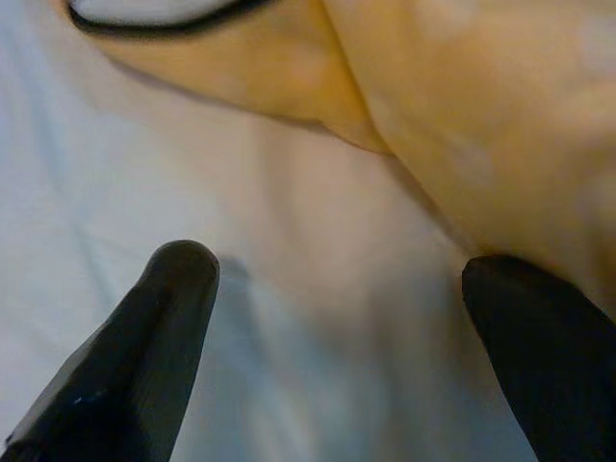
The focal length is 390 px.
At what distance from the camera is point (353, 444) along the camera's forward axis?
108mm

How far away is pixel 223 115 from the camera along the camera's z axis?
13.5 cm

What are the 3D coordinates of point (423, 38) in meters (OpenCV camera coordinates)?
(0.022, -0.039, 0.077)

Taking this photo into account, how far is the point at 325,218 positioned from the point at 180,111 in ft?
0.217

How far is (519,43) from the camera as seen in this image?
6.9 centimetres

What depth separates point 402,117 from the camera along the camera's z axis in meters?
0.092

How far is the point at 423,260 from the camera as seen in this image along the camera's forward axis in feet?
0.389

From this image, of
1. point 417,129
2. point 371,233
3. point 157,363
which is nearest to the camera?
point 157,363

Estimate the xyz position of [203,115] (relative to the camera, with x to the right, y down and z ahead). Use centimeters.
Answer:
(-3.8, -4.1, 13.6)

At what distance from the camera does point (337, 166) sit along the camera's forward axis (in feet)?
0.428

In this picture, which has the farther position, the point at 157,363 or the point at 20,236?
the point at 20,236

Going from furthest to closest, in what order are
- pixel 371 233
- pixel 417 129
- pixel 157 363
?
pixel 371 233
pixel 417 129
pixel 157 363

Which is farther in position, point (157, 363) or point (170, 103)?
point (170, 103)

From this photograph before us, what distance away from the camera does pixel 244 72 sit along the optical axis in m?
0.114

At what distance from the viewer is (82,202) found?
0.442ft

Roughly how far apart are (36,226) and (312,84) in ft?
0.348

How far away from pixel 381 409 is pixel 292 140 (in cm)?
8.8

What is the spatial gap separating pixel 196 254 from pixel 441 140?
0.062 m

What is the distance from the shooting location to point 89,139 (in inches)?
5.59

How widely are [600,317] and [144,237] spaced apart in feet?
0.401

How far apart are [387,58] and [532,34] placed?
1.07 inches

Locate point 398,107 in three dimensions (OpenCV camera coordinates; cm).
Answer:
(2.0, -2.9, 9.0)

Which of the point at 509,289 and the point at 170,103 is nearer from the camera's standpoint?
the point at 509,289
